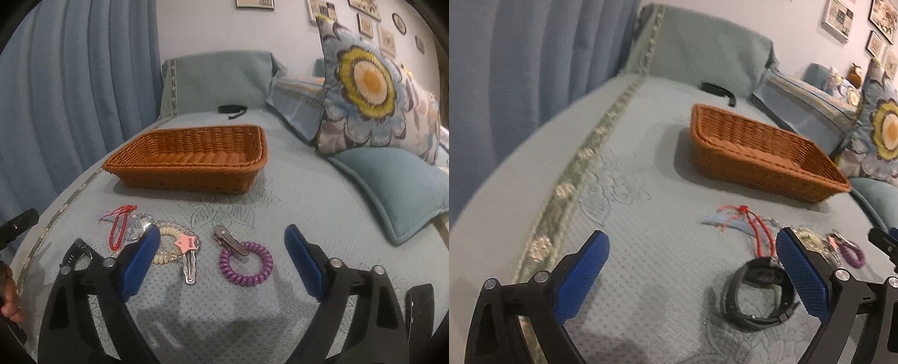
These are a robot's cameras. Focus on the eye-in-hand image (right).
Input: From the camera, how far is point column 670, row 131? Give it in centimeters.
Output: About 42.3 cm.
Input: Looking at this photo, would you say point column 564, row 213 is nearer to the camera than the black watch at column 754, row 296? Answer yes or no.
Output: no
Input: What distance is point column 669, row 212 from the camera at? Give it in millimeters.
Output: It's roughly 239 mm from the lens.
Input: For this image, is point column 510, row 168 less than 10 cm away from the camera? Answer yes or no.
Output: no
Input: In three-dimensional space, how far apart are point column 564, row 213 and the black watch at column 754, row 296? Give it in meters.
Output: 0.207 m or so.
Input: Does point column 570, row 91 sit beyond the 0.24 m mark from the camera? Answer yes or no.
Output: yes
